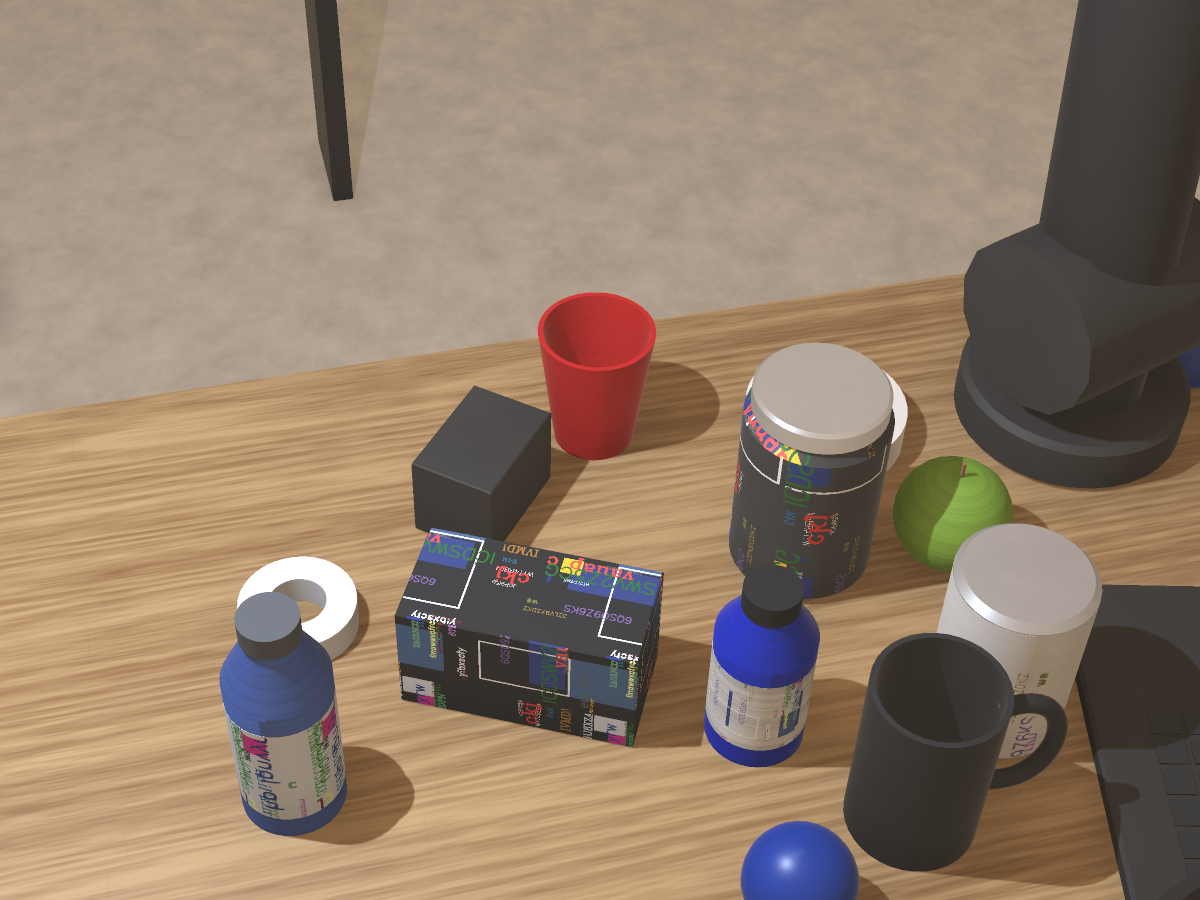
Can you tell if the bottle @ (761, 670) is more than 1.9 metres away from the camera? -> no
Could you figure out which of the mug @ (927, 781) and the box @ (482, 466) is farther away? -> The more distant is the box.
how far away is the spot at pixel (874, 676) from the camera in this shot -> I'd estimate 0.880 metres.
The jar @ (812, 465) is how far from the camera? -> Roughly 0.968 metres.
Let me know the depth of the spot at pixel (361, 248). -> The depth is 2.754 metres.
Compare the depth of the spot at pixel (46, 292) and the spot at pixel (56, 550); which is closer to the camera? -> The spot at pixel (56, 550) sits closer.
